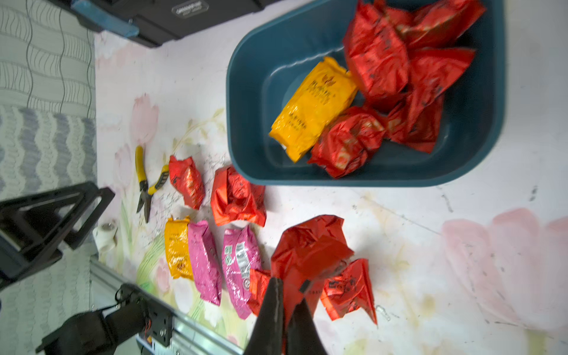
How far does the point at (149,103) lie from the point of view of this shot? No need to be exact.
Close to 44 centimetres.
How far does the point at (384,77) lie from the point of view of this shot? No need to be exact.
Close to 17 centimetres.
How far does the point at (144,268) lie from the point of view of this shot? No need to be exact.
Close to 47 centimetres.
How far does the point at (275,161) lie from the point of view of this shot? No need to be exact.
Close to 29 centimetres.
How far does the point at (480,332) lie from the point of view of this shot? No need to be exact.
Close to 19 centimetres.
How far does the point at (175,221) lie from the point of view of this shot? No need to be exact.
Close to 37 centimetres.
